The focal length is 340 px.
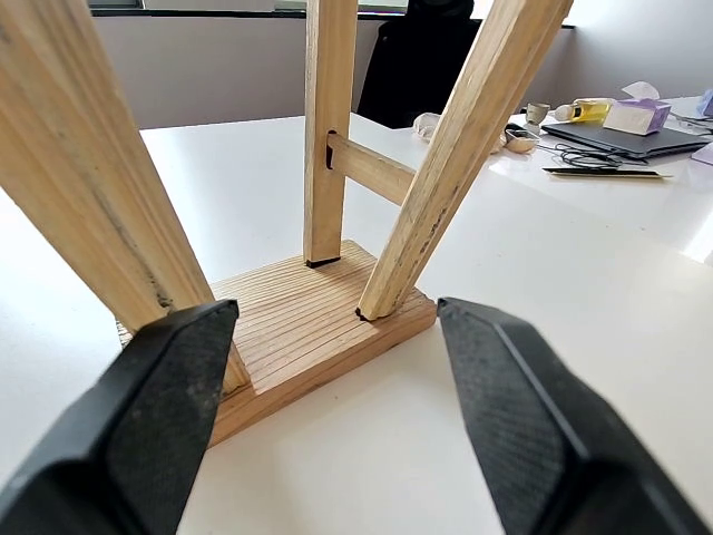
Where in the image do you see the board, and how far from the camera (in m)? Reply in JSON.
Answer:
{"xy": [324, 336], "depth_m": 0.237}

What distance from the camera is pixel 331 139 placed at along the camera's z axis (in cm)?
24.5

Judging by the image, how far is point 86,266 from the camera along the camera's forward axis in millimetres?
116

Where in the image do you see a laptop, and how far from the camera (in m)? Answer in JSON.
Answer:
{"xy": [625, 135], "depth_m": 0.735}

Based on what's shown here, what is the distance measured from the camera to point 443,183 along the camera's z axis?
16.9cm

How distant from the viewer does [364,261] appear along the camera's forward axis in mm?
317

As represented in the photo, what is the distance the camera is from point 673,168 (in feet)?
2.00

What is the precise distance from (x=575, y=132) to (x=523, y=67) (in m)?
0.78

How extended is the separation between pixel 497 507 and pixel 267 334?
0.19m

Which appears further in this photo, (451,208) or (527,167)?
(527,167)

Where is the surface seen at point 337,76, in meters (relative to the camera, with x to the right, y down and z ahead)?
(-0.009, -0.139, 0.224)

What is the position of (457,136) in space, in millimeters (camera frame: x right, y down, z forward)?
(48, -68, 154)

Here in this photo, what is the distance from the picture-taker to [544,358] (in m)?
0.06

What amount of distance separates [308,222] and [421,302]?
11.7 cm

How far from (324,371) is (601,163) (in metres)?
0.68

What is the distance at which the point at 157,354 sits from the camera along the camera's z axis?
66mm

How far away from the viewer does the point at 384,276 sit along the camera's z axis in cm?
22.4

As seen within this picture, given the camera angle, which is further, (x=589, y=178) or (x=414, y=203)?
(x=589, y=178)

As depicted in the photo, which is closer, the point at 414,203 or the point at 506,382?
the point at 506,382
